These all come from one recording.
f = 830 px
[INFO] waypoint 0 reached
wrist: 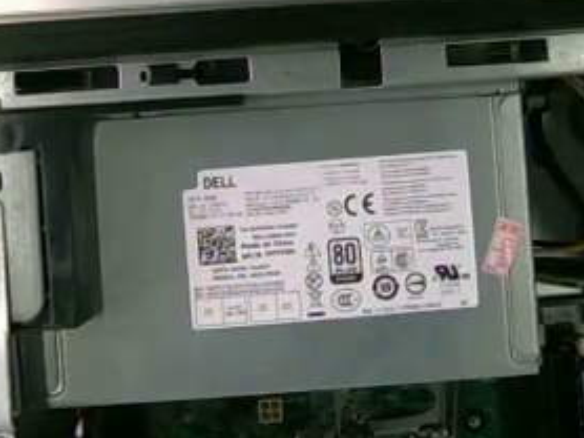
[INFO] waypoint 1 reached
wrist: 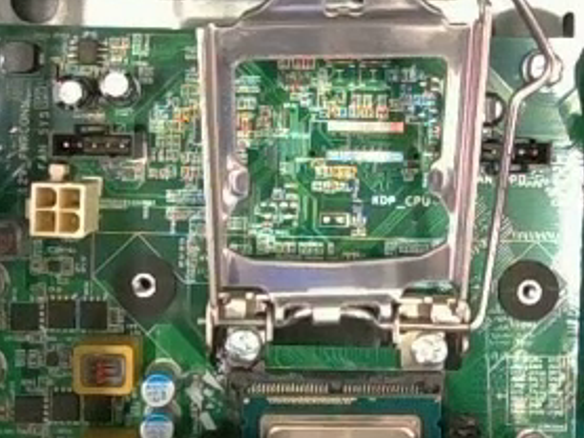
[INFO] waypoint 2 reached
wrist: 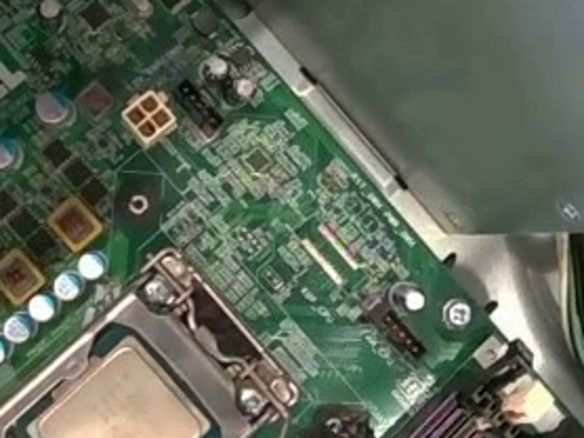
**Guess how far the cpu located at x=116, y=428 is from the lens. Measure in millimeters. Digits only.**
206

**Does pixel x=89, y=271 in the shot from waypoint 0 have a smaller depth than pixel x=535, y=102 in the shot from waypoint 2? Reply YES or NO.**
NO.

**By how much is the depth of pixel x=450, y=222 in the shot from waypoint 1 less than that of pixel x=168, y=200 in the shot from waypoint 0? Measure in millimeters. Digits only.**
68

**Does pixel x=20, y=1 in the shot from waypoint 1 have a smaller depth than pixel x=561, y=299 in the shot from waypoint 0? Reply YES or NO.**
YES.

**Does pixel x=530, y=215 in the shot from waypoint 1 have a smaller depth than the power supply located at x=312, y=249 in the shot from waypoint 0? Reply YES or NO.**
YES.

